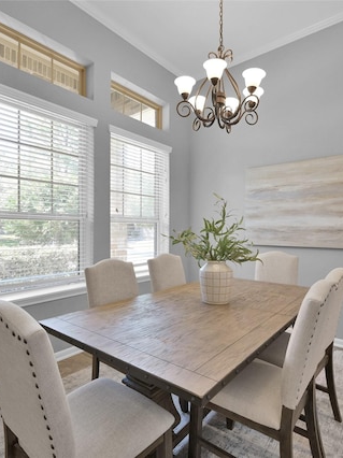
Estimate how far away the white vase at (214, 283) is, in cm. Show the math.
Opposite edges: (215, 261), (215, 305)
Physical span ~ 26.6 cm
Span in the image = 305 - 261 = 44 px
Focal length ~ 290 px
Depth = focal length * physical span / span in the image = 290 * 26.6 / 44 = 175.3 cm
